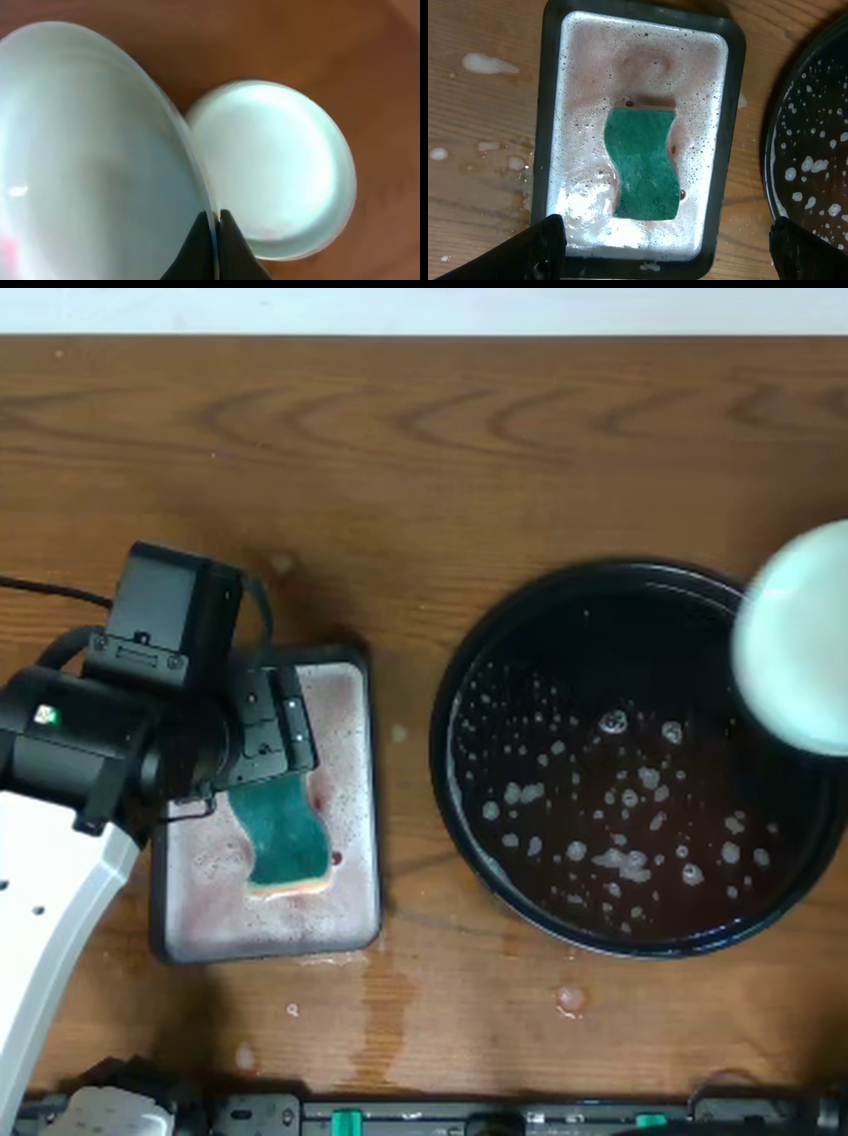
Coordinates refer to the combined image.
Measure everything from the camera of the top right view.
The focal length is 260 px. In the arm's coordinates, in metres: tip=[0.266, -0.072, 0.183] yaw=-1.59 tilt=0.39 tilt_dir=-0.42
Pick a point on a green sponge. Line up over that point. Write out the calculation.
Green sponge: pixel (643, 163)
Spot straight below the gripper: (641, 156)
Gap right in the picture: about 0.002 m
Gap up in the picture: about -0.008 m
Picture right, in the arm's axes = (cos(yaw), sin(yaw)) = (cos(-1.59), sin(-1.59)) = (-0.019, -1.000)
Picture up, in the arm's axes = (-sin(yaw), cos(yaw)) = (1.000, -0.019)
Move = gap right * picture right + gap up * picture up = 0.002 * (-0.019, -1.000) + (-0.008) * (1.000, -0.019) = (-0.008, -0.002) m
New position = tip + move = (0.266, -0.072) + (-0.008, -0.002) = (0.258, -0.074) m
Distance to move = sqrt((-0.008)^2 + (-0.002)^2) = 0.008 m
Already lined up (within 0.02 m)? 0.008 < 0.02, so yes
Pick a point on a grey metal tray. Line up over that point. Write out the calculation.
Grey metal tray: pixel (643, 69)
Spot straight below the gripper: (641, 156)
Gap right in the picture: about 0.003 m
Gap up in the picture: about 0.089 m
Picture right, in the arm's axes = (cos(yaw), sin(yaw)) = (cos(-1.59), sin(-1.59)) = (-0.019, -1.000)
Picture up, in the arm's axes = (-sin(yaw), cos(yaw)) = (1.000, -0.019)
Move = gap right * picture right + gap up * picture up = 0.003 * (-0.019, -1.000) + 0.089 * (1.000, -0.019) = (0.089, -0.005) m
New position = tip + move = (0.266, -0.072) + (0.089, -0.005) = (0.355, -0.077) m
Distance to move = sqrt(0.089^2 + (-0.005)^2) = 0.089 m
Already lined up (within 0.02 m)? 0.089 >= 0.02, so no
